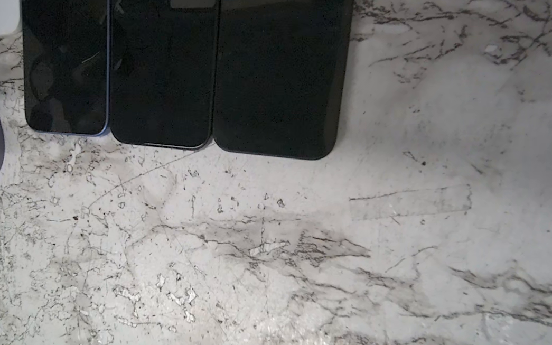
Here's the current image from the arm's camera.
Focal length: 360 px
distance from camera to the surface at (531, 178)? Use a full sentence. The range from the camera to the surface at (531, 178) is 19 centimeters.
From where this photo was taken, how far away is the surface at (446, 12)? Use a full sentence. The range from the camera to the surface at (446, 12) is 19 centimeters.
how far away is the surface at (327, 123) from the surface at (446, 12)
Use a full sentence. The estimated distance from the surface at (327, 123) to the surface at (446, 12) is 7 centimeters.
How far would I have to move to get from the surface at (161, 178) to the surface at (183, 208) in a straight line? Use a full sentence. The 3D distance between the surface at (161, 178) and the surface at (183, 208) comes to 2 centimeters.
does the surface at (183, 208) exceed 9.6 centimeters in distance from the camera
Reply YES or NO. YES
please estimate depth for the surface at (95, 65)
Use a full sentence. The surface at (95, 65) is at a depth of 22 centimeters.
